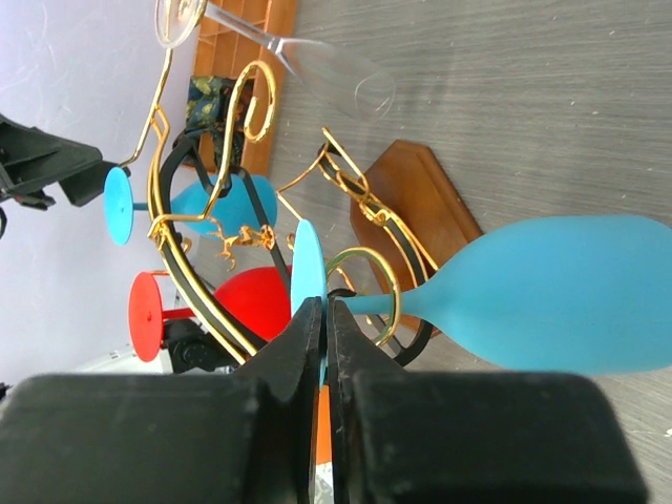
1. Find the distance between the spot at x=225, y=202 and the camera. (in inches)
14 inches.
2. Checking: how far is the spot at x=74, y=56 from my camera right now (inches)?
28 inches.
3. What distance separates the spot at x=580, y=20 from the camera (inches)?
14 inches.
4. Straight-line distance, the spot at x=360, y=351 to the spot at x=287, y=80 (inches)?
26 inches.
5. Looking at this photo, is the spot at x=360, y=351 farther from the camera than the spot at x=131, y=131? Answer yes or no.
No.
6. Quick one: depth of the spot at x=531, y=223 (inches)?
8 inches.
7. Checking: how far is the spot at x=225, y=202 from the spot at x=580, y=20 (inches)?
14 inches.
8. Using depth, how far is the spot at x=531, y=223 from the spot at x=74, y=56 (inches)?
32 inches.
